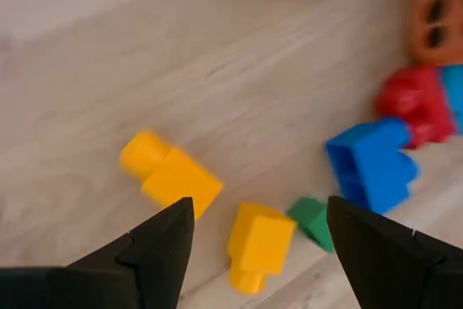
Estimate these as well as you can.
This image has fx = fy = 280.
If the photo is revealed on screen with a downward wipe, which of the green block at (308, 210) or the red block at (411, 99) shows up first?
The red block.

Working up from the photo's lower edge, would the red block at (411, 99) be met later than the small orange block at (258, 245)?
Yes.

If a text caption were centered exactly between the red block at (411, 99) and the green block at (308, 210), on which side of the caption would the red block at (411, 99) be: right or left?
Right.

